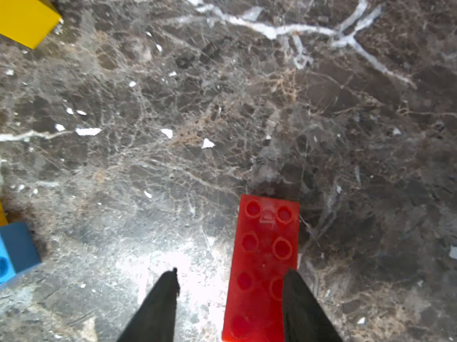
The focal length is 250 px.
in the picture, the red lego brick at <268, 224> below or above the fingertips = Above
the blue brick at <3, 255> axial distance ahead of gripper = 4.8 cm
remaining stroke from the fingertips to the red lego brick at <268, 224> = 3.0 cm
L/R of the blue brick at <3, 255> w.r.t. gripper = Left
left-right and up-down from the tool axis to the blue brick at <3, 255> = Left 14.2 cm, then down 4.4 cm
